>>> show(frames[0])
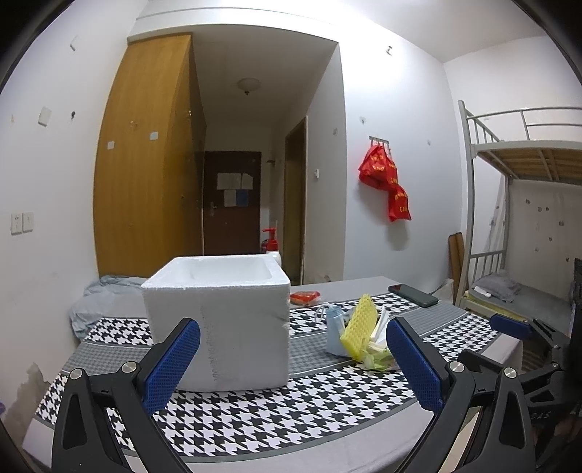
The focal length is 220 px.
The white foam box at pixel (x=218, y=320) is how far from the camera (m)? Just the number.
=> 0.24
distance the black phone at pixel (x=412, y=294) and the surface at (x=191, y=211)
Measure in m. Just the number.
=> 2.57
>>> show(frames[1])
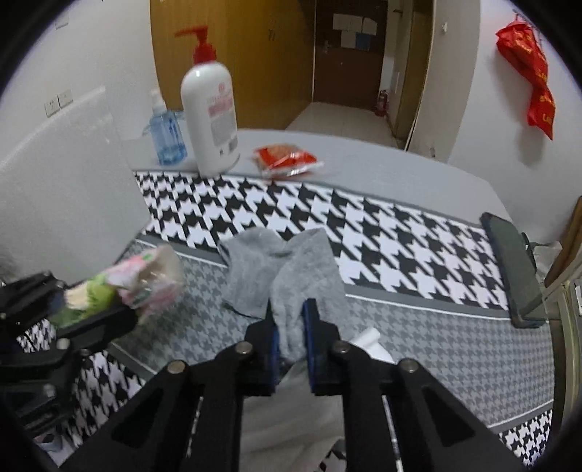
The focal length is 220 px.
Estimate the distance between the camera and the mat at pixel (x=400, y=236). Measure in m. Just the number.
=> 0.20
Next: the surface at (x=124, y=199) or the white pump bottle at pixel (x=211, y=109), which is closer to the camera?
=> surface at (x=124, y=199)
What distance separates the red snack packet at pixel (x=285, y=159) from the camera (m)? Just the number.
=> 0.25
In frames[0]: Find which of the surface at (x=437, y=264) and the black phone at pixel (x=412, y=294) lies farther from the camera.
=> surface at (x=437, y=264)
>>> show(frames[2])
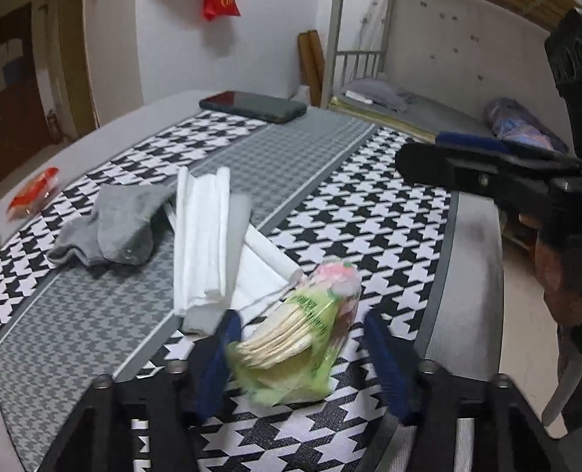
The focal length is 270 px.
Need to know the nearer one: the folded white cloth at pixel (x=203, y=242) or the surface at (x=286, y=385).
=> surface at (x=286, y=385)
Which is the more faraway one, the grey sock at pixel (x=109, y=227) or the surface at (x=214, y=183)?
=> surface at (x=214, y=183)
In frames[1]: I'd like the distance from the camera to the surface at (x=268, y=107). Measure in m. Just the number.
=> 1.63
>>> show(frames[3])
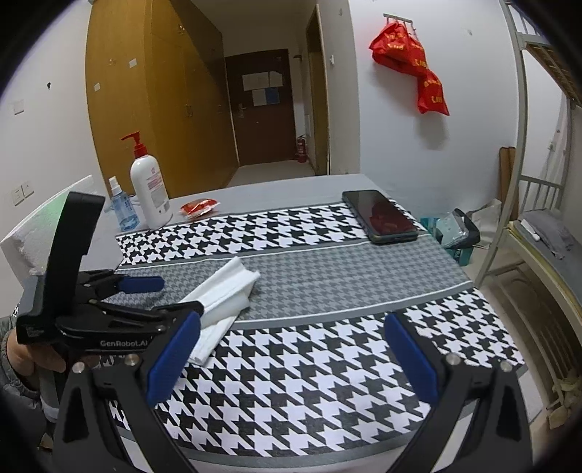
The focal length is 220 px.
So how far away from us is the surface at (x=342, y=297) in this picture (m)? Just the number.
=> 0.22
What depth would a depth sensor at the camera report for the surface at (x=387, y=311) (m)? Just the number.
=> 0.20
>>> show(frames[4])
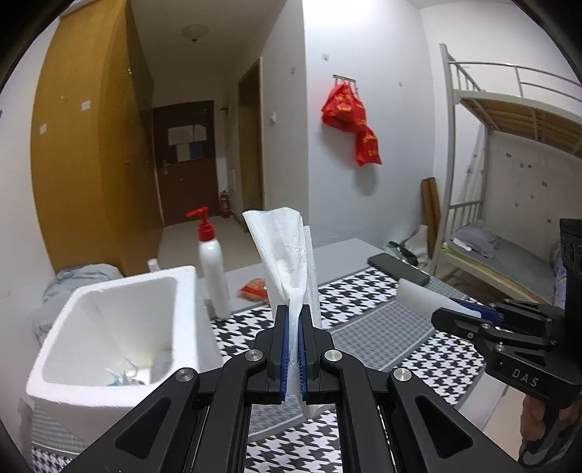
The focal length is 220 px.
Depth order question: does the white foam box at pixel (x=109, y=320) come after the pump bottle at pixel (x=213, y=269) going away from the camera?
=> no
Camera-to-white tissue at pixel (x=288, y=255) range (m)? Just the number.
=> 0.13
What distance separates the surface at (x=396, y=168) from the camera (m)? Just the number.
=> 1.69
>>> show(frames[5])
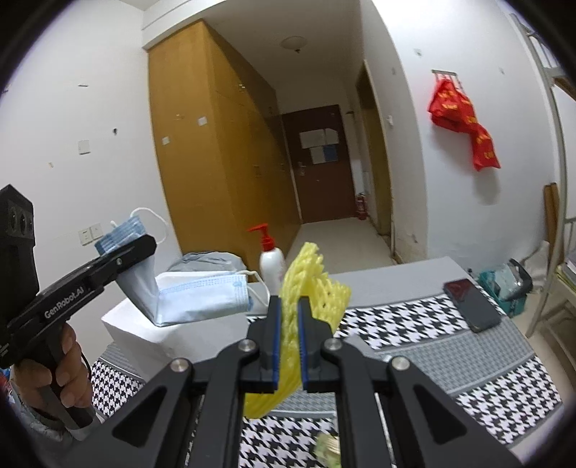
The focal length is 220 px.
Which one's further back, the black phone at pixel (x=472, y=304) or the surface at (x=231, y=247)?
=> surface at (x=231, y=247)
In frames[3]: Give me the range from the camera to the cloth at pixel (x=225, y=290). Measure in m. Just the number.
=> 0.21
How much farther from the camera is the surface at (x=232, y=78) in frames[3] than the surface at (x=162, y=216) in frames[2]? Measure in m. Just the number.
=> 2.59
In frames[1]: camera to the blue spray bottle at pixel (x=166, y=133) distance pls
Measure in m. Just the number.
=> 0.27
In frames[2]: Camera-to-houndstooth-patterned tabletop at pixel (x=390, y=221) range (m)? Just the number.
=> 0.20
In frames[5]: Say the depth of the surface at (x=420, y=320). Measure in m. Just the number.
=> 0.34
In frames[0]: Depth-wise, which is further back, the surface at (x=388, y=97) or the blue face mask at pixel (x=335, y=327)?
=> surface at (x=388, y=97)
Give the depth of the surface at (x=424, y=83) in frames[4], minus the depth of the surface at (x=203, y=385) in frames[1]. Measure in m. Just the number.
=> 1.42
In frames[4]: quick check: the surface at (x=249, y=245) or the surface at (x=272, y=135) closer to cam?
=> surface at (x=272, y=135)
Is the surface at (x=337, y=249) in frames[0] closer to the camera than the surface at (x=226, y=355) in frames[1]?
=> no
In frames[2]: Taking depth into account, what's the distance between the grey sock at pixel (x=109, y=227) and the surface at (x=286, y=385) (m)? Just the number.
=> 0.16
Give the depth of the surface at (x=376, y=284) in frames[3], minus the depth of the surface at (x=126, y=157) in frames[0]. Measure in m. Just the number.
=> -0.89
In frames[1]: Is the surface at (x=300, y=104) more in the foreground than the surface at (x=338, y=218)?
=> no
